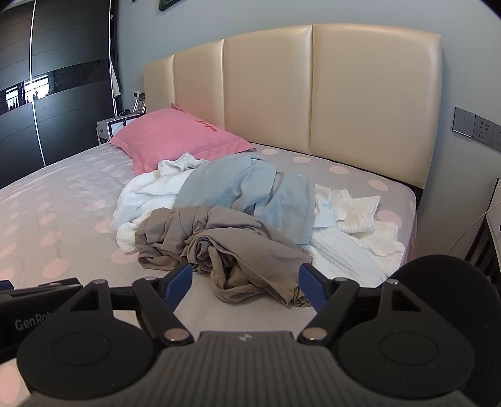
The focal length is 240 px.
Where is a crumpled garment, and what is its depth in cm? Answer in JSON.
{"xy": [231, 254], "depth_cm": 31.8}
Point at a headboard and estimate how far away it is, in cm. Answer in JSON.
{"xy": [313, 103], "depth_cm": 82.5}
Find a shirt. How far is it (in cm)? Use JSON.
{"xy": [250, 191], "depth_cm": 39.5}
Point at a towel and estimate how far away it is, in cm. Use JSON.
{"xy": [141, 200], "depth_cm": 45.8}
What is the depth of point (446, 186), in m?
0.62
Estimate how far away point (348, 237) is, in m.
0.36
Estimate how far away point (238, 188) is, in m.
0.41
